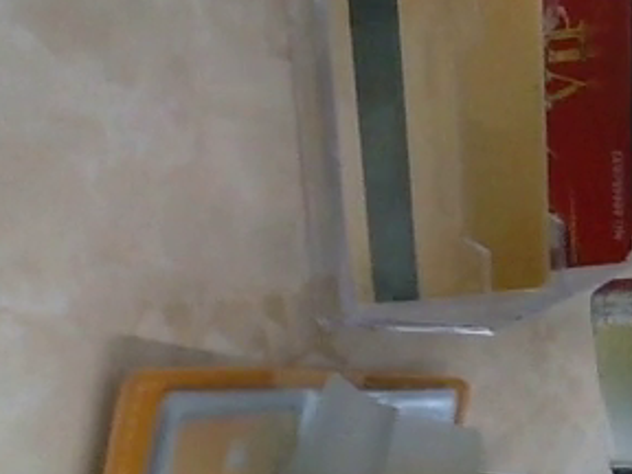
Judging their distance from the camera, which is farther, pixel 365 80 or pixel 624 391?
pixel 365 80

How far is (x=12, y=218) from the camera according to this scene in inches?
6.75

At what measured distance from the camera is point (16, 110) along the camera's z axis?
0.170m

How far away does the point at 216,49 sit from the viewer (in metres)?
0.212

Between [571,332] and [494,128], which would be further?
[571,332]

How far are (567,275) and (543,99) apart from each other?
5.5 centimetres

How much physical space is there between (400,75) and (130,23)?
0.256 feet

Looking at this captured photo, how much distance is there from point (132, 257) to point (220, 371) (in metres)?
0.042

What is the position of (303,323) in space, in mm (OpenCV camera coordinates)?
(-4, 25, 251)

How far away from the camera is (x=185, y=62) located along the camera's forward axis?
204 mm

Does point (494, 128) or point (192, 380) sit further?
point (494, 128)

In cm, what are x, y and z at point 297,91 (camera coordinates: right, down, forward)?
(-0.6, -4.0, 23.6)

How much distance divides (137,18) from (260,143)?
2.01 inches

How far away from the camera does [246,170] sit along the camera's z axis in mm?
225

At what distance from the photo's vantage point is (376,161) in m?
0.241

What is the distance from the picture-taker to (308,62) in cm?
23.5

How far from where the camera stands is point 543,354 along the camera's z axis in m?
0.382

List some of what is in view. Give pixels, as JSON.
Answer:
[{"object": "clear box", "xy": [325, 148]}]
